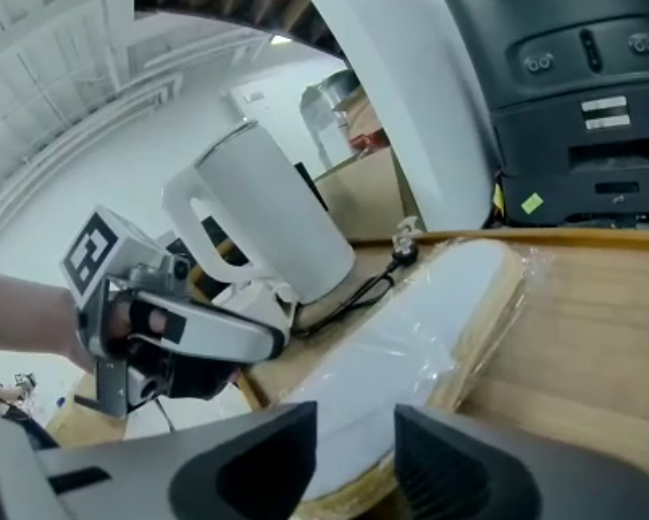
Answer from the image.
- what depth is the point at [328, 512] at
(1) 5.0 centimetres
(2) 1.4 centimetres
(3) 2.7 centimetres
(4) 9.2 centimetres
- (4) 9.2 centimetres
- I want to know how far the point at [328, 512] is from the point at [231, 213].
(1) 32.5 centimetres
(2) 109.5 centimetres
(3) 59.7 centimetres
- (1) 32.5 centimetres
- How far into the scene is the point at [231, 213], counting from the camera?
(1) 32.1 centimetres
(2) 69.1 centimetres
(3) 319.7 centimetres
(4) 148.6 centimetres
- (1) 32.1 centimetres
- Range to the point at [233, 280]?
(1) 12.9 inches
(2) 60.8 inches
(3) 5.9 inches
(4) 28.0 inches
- (1) 12.9 inches
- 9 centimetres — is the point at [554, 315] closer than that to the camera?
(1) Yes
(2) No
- (2) No
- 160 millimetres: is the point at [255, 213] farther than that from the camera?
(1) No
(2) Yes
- (2) Yes
